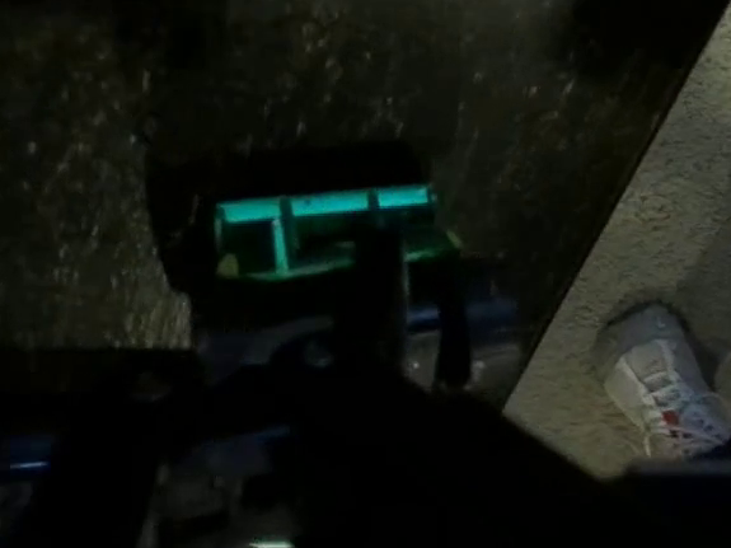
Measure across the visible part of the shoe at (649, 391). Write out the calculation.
True size ≈ 9.2 cm
Edges: (619, 407), (698, 367)
Size in pixels = sqrt((698 - 619)^2 + (407 - 367)^2) = 89 px
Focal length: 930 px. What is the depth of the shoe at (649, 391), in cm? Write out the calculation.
Depth = focal length * true size / size in pixels = 930 * 9.2 / 89 = 96.1 cm
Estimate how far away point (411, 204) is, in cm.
20.9
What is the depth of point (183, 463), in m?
0.099
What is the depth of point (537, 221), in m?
0.242
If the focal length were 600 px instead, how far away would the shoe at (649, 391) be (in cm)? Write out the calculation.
Depth = focal length * true size / size in pixels = 600 * 9.2 / 89 = 62.0 cm
